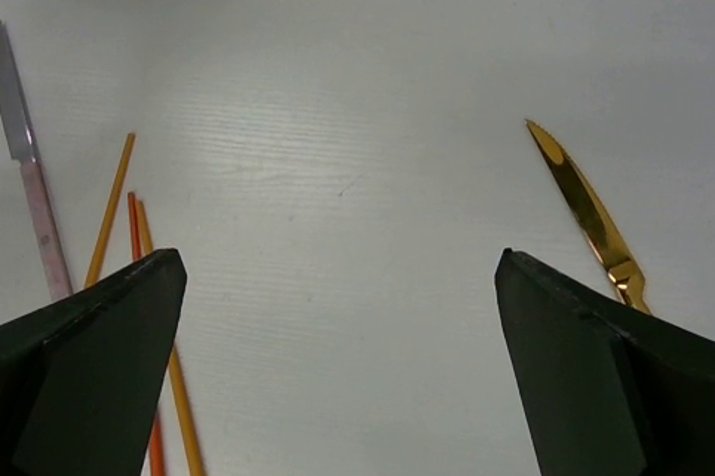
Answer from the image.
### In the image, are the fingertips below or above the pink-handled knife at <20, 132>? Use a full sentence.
The fingertips appear below the pink-handled knife at <20, 132> in the image.

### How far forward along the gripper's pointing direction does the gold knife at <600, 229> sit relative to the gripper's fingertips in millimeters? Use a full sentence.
The forward distance from the fingertips along the gripper's pointing direction to the gold knife at <600, 229> is 127 millimetres.

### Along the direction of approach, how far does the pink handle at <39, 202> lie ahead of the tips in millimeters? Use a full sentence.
The pink handle at <39, 202> lies ahead of the gripper tips, along the gripper axis, by 169 millimetres.

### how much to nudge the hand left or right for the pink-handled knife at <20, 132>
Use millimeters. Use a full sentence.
Measured sideways from the fingers, the position of the pink-handled knife at <20, 132> is 229 millimetres to the left.

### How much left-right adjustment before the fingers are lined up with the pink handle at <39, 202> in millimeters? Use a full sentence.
Centering the tool tip on the pink handle at <39, 202> calls for a sideways translation of 206 millimetres to the left.

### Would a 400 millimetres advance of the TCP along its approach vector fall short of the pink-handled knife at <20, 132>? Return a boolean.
False

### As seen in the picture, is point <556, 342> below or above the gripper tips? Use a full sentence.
In the picture, point <556, 342> is below the gripper tips.

